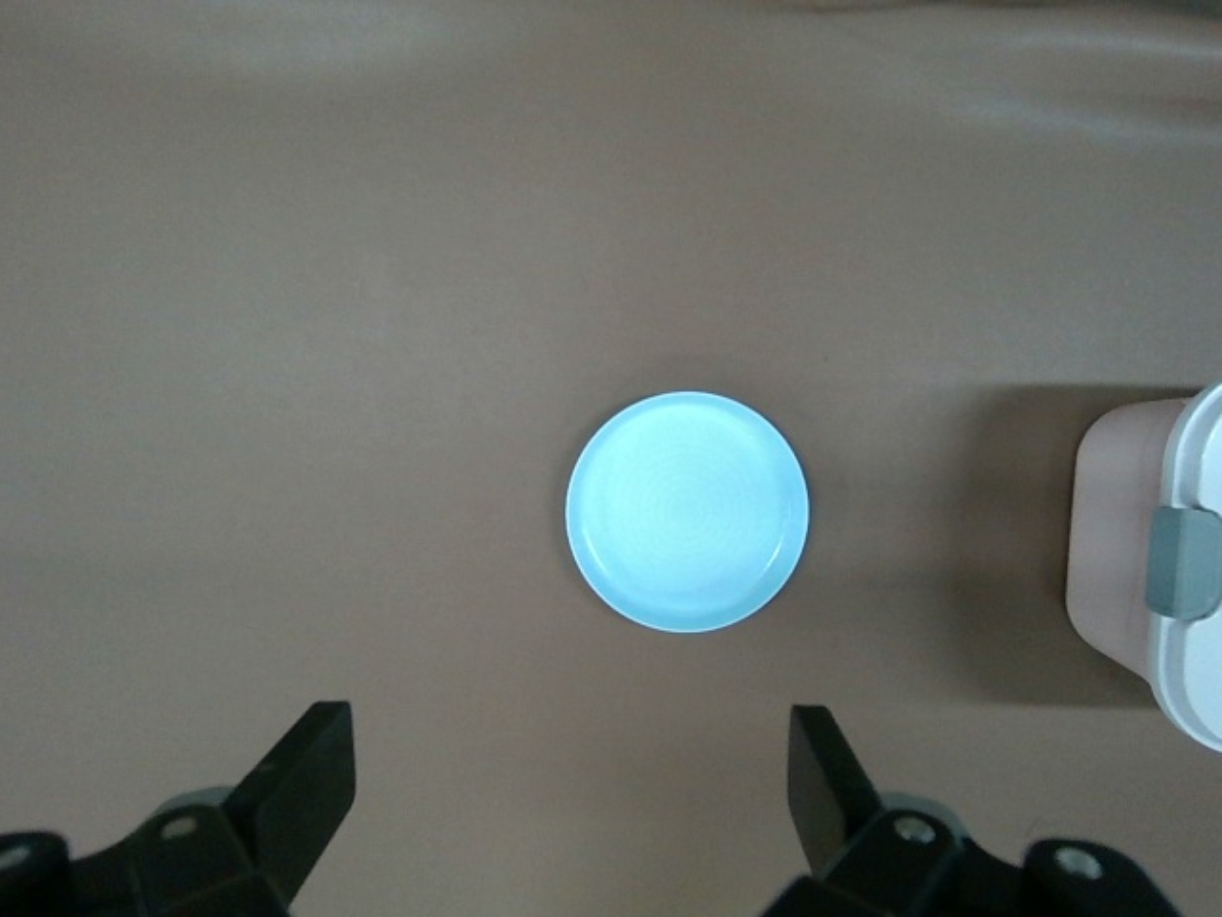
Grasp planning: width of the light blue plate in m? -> 0.186 m.
